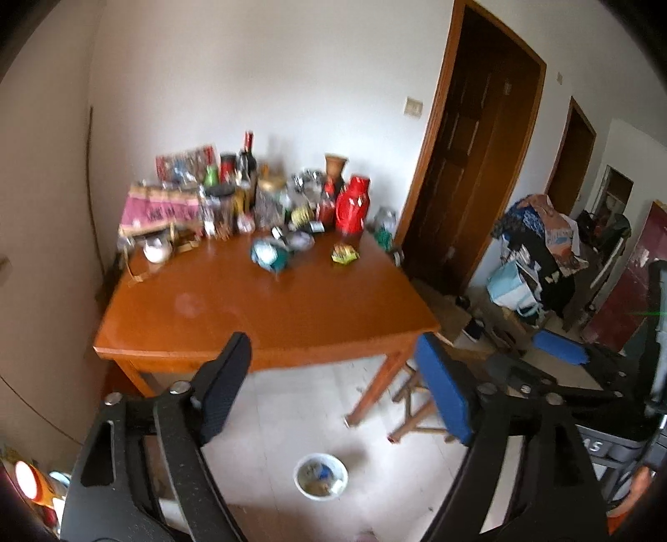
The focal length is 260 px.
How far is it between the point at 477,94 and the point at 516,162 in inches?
23.09

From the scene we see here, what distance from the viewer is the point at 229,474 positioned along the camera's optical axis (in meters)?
0.682

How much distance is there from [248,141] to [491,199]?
60.84 inches

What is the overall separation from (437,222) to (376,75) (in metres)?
1.375

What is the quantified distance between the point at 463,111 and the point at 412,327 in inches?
69.53

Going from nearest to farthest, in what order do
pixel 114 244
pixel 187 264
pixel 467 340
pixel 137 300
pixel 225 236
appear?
1. pixel 137 300
2. pixel 187 264
3. pixel 225 236
4. pixel 114 244
5. pixel 467 340

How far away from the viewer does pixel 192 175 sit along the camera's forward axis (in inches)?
31.75

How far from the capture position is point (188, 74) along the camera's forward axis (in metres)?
0.600

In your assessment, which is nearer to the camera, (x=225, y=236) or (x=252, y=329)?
(x=252, y=329)

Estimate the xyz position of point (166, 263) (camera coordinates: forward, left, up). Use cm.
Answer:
(55.4, 41.8, 1.6)

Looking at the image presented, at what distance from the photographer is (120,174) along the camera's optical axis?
70.7cm

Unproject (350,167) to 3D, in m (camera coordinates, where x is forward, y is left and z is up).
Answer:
(1.031, -0.077, 0.431)

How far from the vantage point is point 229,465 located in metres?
0.712

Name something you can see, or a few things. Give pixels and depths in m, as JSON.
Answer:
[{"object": "red thermos", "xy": [352, 207], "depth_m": 0.769}, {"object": "wooden table", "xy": [267, 309], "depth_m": 0.508}, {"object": "pink box", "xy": [161, 213], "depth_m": 0.617}, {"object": "crumpled white-and-teal wrapper", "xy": [269, 253], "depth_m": 0.568}, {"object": "yellow-green wrapper", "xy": [345, 253], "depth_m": 0.703}, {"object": "white bowl", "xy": [320, 475], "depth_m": 0.735}]

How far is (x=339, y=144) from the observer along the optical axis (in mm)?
955

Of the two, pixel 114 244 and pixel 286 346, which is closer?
pixel 286 346

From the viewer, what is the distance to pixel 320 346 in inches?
17.99

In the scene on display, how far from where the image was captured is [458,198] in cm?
171.0
